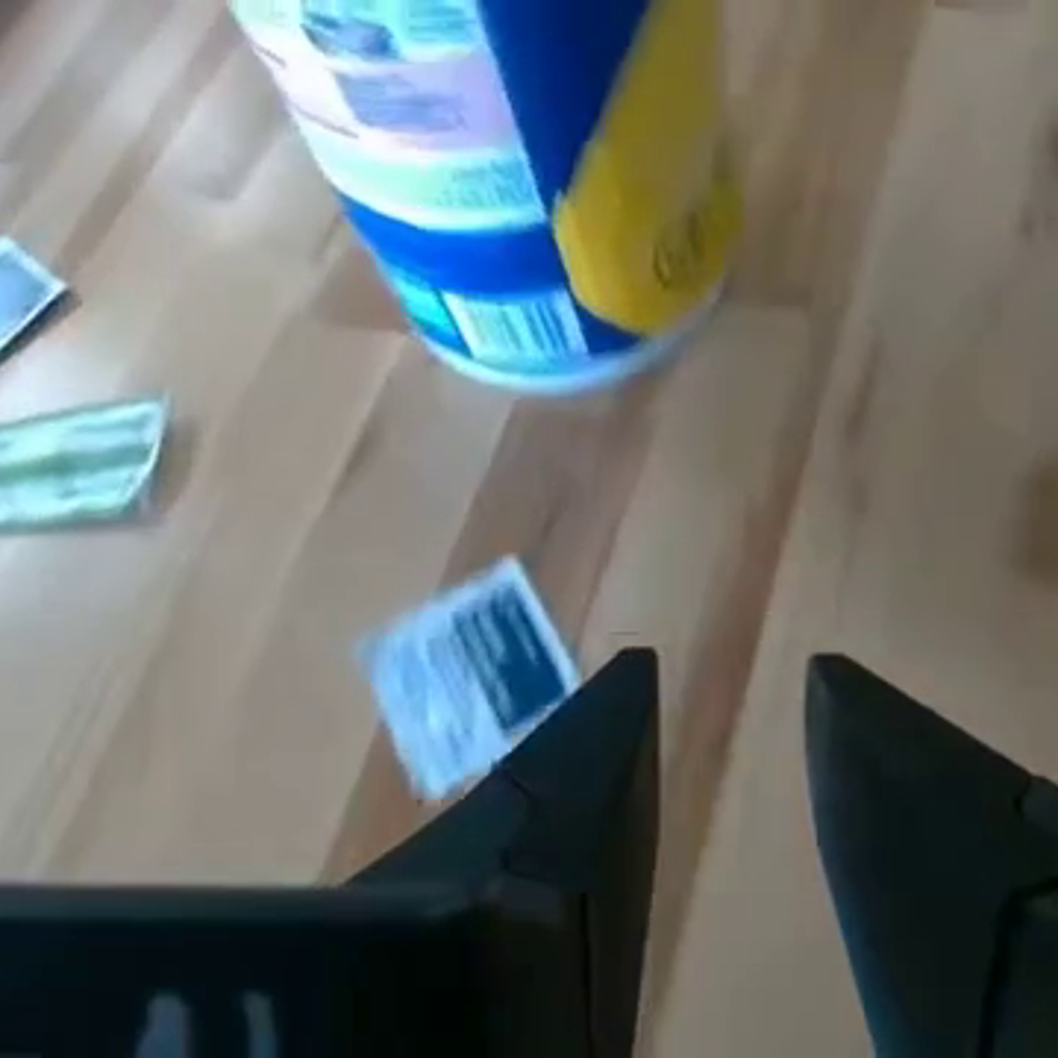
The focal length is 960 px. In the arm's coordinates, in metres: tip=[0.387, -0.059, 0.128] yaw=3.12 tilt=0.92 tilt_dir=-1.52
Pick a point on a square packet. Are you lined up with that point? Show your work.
Square packet: pixel (471, 674)
Where the gripper would land, going straight down: (758, 923)
Error right in the picture ≈ -0.073 m
Error up in the picture ≈ 0.064 m
Picture right, in the arm's axes = (cos(yaw), sin(yaw)) = (cos(3.12), sin(3.12)) = (-1.000, 0.022)
Picture up, in the arm's axes = (-sin(yaw), cos(yaw)) = (-0.022, -1.000)
Move = error right · picture right + error up · picture up = -0.073 · (-1.000, 0.022) + 0.064 · (-0.022, -1.000) = (0.072, -0.066) m
Goal = tip + move = (0.387, -0.059) + (0.072, -0.066) = (0.459, -0.125) m
Length of the move = √(0.072² + (-0.066)²) = 0.098 m
Lined up (within 0.02 m)? 0.098 ≥ 0.02, so no
